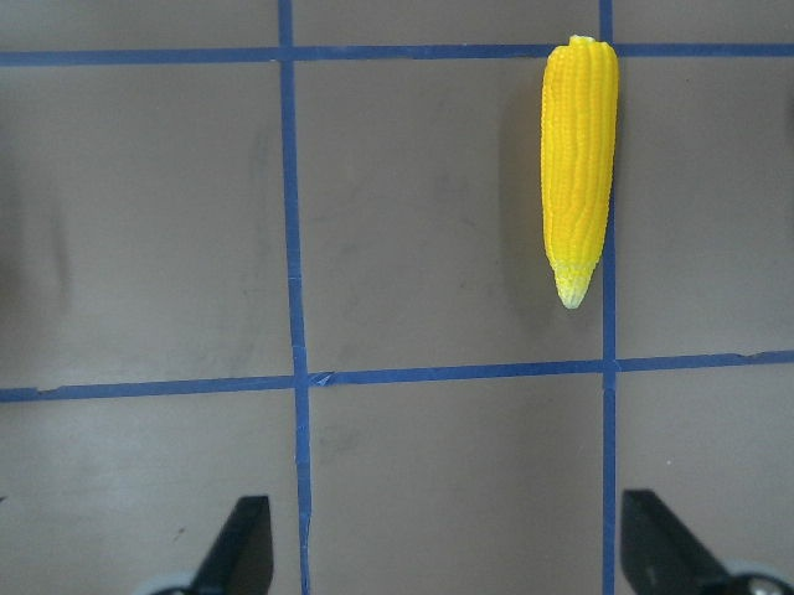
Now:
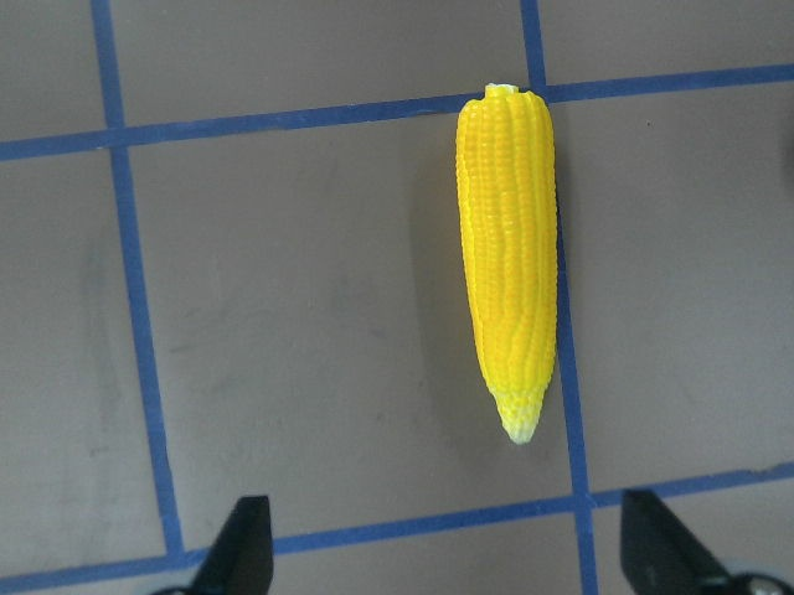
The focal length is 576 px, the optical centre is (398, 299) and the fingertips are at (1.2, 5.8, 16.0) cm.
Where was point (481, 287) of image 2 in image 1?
[555, 185]
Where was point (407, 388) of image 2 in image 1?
[486, 265]
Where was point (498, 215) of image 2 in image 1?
[574, 130]
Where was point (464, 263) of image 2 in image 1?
[542, 169]
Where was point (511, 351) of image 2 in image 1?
[574, 233]
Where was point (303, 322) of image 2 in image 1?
[412, 208]
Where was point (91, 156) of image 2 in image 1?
[265, 66]
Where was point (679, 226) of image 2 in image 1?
[703, 160]
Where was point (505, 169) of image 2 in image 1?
[583, 96]
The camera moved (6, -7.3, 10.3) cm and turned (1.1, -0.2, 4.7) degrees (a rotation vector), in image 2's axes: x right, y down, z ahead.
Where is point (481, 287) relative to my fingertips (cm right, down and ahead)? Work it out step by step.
Match in image 1: (555, 185)
Lens distortion: small
Without the rotation = (555, 185) rotated by (-1.1, 0.2, -4.7) degrees = (547, 184)
Parallax in y = 184 - 287 = -103 px
Pixels from centre = 184 - 299 = -115 px
Depth = (focal length * move down - pixels from centre * move ahead) / parallax = (576 * (-7.3) - (-115) * 10.3) / (-103) = (-4204.8 - (-1184.5)) / (-103) = -3020.3 / (-103) = 29.3 cm
Right of the camera = (x - centre x) * depth / focal length = (481 - 398) * 29.3 / 576 = 4.2 cm
Down from the camera = (y - centre y) * depth / focal length = (287 - 299) * 29.3 / 576 = -0.6 cm
From the fingertips = (right, down, depth) - fingertips = (4.2, -0.6, 29.3) - (1.2, 5.8, 16.0) = (3.0, -6.4, 13.3) cm
Between the fingers? no
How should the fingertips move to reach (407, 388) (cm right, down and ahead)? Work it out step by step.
Match in image 1: (486, 265)
Lens distortion: small
Without the rotation = (486, 265) rotated by (-1.1, 0.2, -4.7) degrees = (485, 269)
Parallax in y = 269 - 388 = -119 px
Pixels from centre = 269 - 299 = -30 px
Depth = (focal length * move down - pixels from centre * move ahead) / parallax = (576 * (-7.3) - (-30) * 10.3) / (-119) = (-4204.8 - (-309)) / (-119) = -3895.8 / (-119) = 32.7 cm
Right of the camera = (x - centre x) * depth / focal length = (407 - 398) * 32.7 / 576 = 0.5 cm
Down from the camera = (y - centre y) * depth / focal length = (388 - 299) * 32.7 / 576 = 5.1 cm
From the fingertips = (right, down, depth) - fingertips = (0.5, 5.1, 32.7) - (1.2, 5.8, 16.0) = (-0.7, -0.7, 16.7) cm
Between the fingers? no
